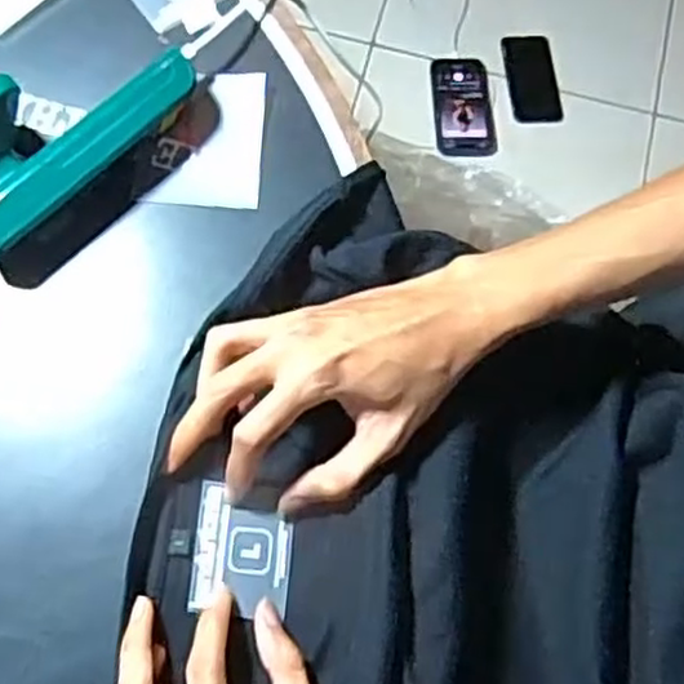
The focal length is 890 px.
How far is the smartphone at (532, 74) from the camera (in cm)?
124.3
